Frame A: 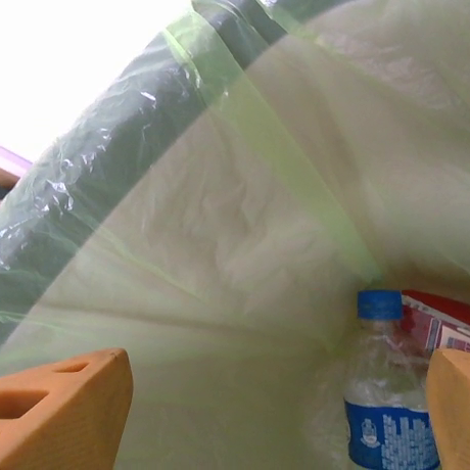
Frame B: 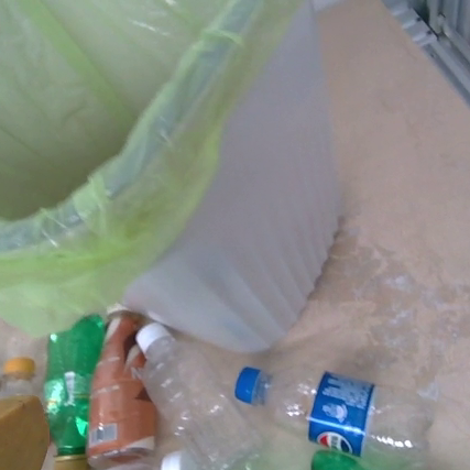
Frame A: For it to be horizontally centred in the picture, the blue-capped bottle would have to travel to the left.
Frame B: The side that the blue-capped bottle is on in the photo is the right.
